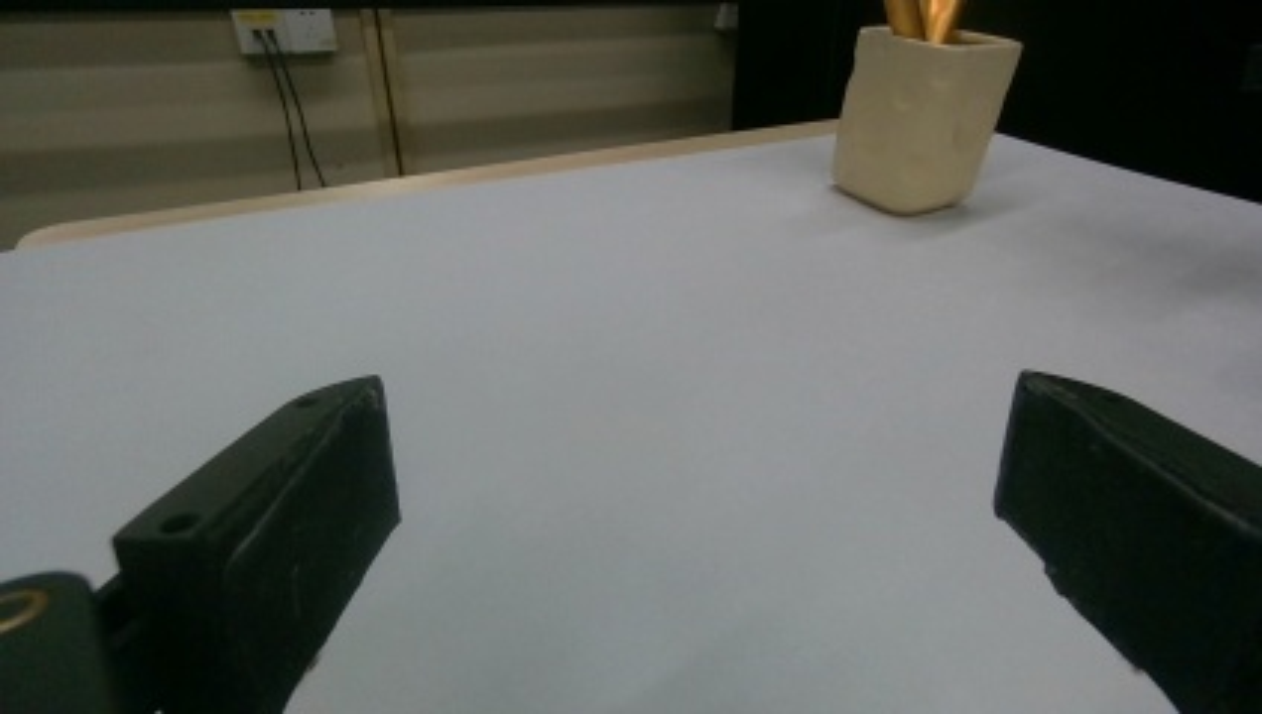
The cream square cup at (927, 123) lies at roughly 40.4 centimeters from the camera.
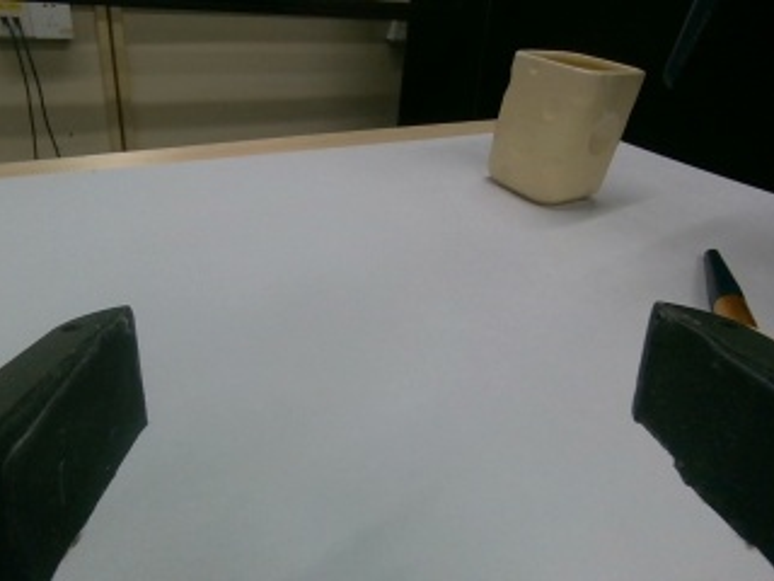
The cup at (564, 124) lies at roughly 39.9 centimeters from the camera.
